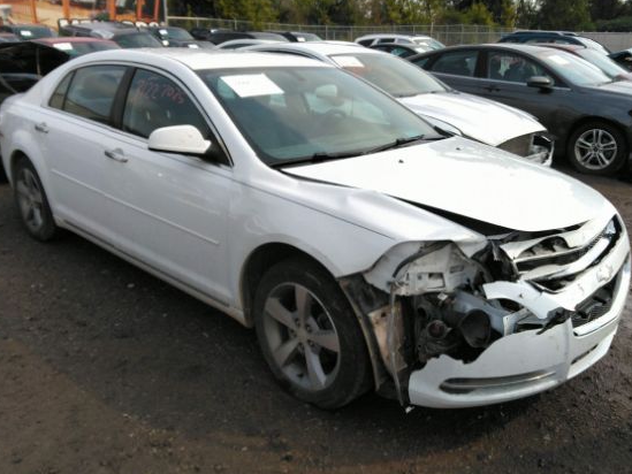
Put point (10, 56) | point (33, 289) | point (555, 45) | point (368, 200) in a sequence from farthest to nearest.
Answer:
1. point (555, 45)
2. point (10, 56)
3. point (33, 289)
4. point (368, 200)

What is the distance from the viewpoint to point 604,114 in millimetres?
7261

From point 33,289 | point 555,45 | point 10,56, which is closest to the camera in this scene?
point 33,289

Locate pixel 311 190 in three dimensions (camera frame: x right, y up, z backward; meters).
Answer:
(-0.02, 0.22, -2.72)

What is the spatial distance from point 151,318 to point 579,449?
8.31ft

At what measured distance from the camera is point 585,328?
8.25 ft

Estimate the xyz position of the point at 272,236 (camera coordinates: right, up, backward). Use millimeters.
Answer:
(-205, 3, -2743)

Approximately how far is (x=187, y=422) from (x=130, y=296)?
4.97 feet

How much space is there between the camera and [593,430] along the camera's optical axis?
2740 mm

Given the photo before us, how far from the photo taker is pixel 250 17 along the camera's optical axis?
4338 centimetres

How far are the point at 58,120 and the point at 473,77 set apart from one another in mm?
6194

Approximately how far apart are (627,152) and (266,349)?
19.9 ft

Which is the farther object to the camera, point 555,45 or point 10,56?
point 555,45

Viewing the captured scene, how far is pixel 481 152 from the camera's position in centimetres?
354

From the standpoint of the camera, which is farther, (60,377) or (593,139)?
(593,139)

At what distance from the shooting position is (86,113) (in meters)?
4.13

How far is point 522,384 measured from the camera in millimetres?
2443

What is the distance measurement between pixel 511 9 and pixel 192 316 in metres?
56.1

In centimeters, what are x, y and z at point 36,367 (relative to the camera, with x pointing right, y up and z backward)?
(-153, -72, -323)

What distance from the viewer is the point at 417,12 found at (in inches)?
1711

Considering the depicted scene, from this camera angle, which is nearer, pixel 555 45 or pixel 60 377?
pixel 60 377

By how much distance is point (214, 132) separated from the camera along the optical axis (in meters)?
3.12

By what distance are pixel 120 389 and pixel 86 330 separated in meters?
0.73
